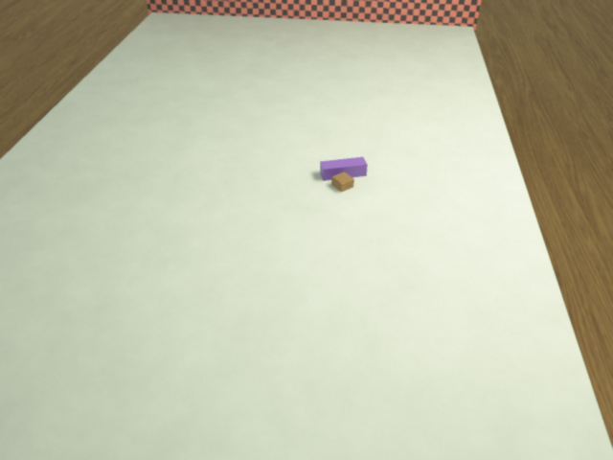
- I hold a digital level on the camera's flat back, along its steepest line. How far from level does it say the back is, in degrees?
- About 51°.
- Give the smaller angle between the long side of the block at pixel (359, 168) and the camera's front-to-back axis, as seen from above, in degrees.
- About 78°.
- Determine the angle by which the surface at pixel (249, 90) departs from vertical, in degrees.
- About 90°.
